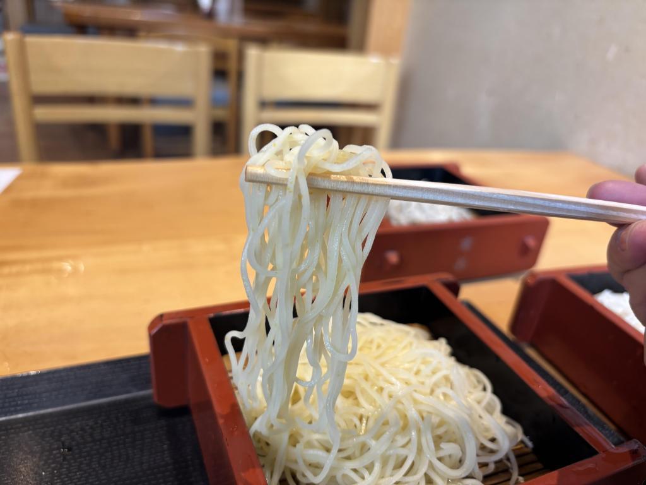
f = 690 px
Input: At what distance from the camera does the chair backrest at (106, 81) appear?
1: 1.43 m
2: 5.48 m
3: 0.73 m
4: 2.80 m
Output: 1
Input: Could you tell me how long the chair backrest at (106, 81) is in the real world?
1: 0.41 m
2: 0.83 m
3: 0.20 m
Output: 1
